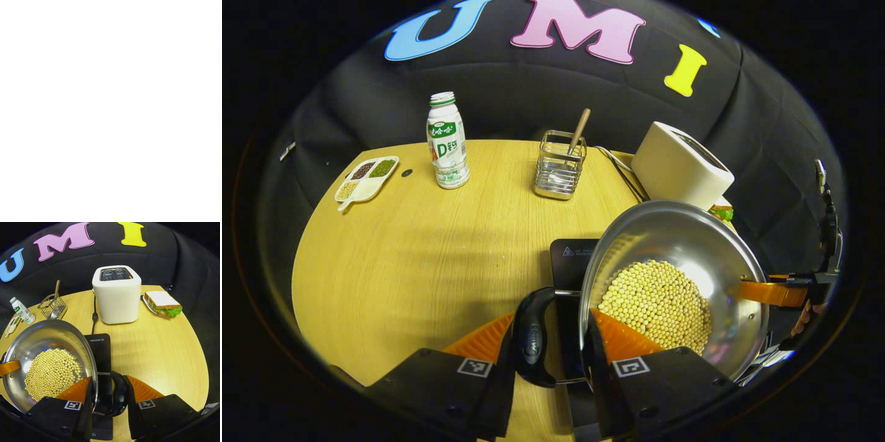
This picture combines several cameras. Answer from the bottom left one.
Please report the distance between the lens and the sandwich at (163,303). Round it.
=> 29 cm
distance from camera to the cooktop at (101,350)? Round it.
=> 22 cm
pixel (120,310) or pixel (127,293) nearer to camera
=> pixel (127,293)
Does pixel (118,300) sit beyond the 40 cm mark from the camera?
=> nope
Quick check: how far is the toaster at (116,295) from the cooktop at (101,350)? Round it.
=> 15 cm
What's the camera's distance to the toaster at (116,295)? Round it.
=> 22 cm
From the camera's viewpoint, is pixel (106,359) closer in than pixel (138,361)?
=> yep
